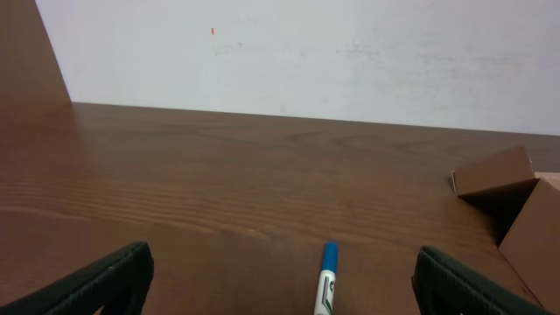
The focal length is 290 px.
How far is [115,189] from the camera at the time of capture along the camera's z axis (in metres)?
0.40

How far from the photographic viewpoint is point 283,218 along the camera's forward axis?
356mm

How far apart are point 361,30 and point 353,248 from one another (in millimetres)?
401

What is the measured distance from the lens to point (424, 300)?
88 millimetres

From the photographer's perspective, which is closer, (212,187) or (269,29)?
(212,187)

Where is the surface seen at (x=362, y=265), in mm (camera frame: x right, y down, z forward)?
(85, 113, 298)

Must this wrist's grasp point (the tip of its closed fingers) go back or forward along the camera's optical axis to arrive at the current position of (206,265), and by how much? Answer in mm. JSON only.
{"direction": "forward", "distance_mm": 197}

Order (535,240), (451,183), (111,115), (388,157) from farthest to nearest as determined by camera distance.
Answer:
1. (111,115)
2. (388,157)
3. (451,183)
4. (535,240)

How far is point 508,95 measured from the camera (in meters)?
0.55

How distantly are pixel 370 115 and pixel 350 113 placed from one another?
0.139 ft

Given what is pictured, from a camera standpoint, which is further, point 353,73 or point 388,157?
point 353,73

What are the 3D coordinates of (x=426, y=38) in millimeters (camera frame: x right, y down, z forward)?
(264, -218, 516)

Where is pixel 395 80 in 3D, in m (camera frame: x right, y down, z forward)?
(0.225, -0.153, 0.560)

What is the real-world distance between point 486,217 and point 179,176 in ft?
1.40

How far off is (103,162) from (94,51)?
313 mm

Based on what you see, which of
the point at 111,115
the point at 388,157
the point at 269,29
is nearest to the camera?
the point at 388,157

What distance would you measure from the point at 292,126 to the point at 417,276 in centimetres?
50.6

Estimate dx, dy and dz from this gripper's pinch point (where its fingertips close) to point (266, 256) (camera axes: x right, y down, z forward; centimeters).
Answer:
(-1.6, 7.2, 20.9)

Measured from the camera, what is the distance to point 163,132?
54.9 cm

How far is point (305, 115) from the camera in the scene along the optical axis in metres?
0.62

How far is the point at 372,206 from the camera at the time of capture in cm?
37.8

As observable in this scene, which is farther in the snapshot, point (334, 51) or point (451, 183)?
point (334, 51)

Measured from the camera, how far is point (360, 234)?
33.7 centimetres

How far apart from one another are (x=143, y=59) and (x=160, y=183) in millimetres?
339

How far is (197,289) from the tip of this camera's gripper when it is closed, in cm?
21.3

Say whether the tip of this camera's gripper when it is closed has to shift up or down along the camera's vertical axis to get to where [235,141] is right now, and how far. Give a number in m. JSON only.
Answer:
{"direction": "up", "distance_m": 0.065}

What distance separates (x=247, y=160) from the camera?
46.9 cm
